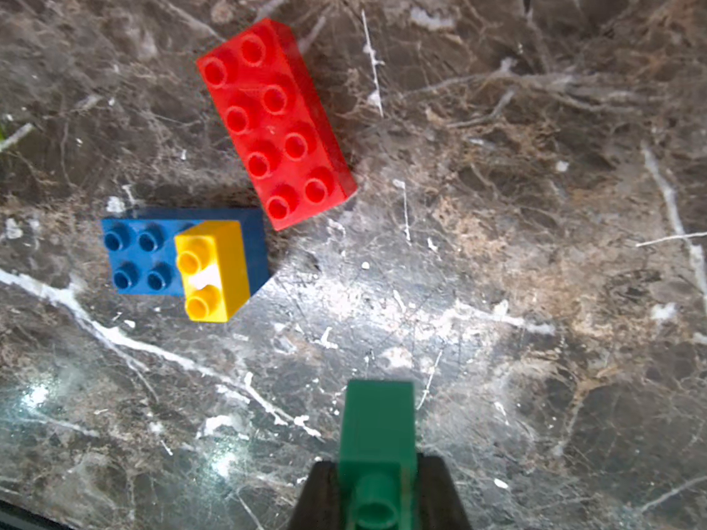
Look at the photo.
| the yellow brick at pixel (212, 270) lateral position vs fingertips (mm; positive means right) | -61 |
| fingertips → the blue brick at pixel (142, 260) (mm) | 139 |
| wrist frame vert delta from the gripper axis to the red brick at pixel (276, 123) (mm; positive means down) | -55 |
| the red brick at pixel (276, 123) lateral position vs fingertips (mm; use signs: + is right) | -38 |
| TCP centering move for the dark-green brick at pixel (378, 426) (mm; positive means right and down) | (-1, -15) |
